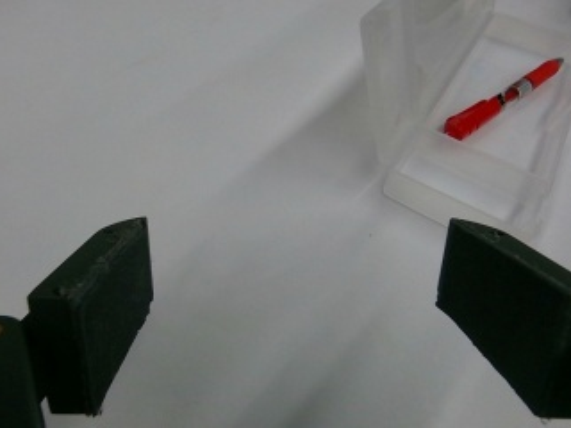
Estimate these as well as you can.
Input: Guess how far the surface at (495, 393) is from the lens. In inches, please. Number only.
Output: 6.2
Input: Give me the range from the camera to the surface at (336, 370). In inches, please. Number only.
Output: 6.2
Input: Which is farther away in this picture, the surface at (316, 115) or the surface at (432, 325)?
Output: surface at (316, 115)
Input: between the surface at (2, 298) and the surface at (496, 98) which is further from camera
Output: surface at (496, 98)
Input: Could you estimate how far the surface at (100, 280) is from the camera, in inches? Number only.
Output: 2.7
